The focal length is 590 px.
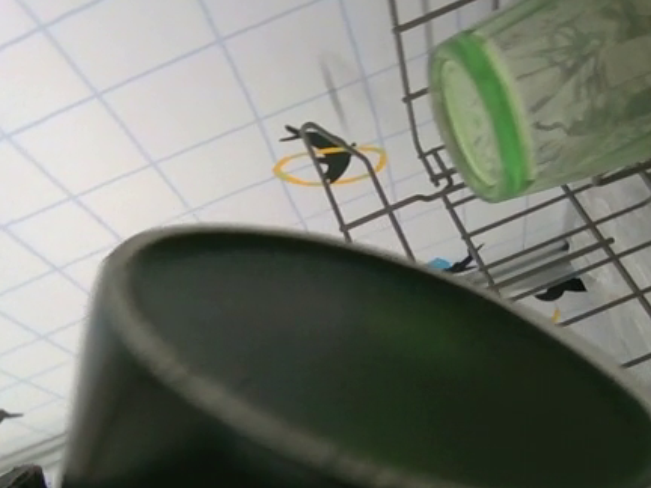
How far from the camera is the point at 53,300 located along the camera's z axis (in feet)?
1.932

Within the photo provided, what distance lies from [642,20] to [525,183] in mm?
58

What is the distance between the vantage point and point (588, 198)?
0.616 m

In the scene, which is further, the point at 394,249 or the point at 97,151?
the point at 394,249

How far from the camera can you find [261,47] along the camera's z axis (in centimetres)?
42.5

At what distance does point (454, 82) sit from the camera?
21.4cm

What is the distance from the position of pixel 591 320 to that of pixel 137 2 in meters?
0.642

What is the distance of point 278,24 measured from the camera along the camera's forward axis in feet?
1.359

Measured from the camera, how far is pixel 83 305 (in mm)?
608

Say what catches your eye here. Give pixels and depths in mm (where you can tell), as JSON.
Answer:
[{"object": "mug", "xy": [365, 416]}, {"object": "rack", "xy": [440, 219]}, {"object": "light green tumbler", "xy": [591, 54], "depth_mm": 181}]

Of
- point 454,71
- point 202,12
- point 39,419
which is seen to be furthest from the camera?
point 39,419

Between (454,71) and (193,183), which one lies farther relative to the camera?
(193,183)

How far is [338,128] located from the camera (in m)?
0.512

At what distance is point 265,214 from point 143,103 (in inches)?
7.00

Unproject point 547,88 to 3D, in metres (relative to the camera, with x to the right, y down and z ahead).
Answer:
(0.068, -0.047, 0.182)

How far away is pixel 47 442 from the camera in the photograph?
83.8 centimetres

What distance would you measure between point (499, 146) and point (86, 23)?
11.52 inches

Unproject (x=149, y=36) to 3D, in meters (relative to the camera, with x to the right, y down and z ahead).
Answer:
(-0.115, -0.135, 0.394)
